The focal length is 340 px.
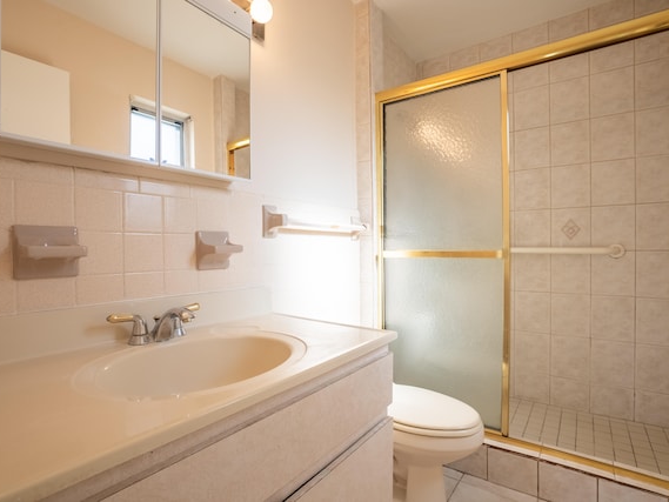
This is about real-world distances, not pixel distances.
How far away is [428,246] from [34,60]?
5.00ft

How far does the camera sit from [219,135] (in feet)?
3.55

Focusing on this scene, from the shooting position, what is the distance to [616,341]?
185 cm

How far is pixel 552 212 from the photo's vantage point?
6.62 feet

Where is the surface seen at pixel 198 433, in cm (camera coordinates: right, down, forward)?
(-19, 26, 48)

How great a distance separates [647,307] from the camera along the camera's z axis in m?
1.76

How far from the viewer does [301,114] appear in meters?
1.46

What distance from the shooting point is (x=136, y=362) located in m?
0.77

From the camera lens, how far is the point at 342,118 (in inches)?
68.9

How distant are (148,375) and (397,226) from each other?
1.34m

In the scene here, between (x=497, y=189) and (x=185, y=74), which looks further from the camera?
(x=497, y=189)

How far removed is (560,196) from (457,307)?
1.01 meters

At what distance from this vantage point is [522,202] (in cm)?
210

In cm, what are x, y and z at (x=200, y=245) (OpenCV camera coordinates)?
(-40, -2, 103)

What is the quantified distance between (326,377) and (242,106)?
95 centimetres

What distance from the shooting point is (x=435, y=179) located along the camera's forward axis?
168cm

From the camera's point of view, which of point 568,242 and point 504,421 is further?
point 568,242

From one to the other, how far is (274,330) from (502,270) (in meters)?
1.09

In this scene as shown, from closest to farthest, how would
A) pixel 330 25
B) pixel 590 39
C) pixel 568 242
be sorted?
pixel 590 39 < pixel 330 25 < pixel 568 242

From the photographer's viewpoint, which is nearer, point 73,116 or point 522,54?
point 73,116

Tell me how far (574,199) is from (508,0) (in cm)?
114

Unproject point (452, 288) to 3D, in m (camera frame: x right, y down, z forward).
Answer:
(0.58, 0.18, 1.65)

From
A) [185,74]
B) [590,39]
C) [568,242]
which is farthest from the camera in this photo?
[568,242]
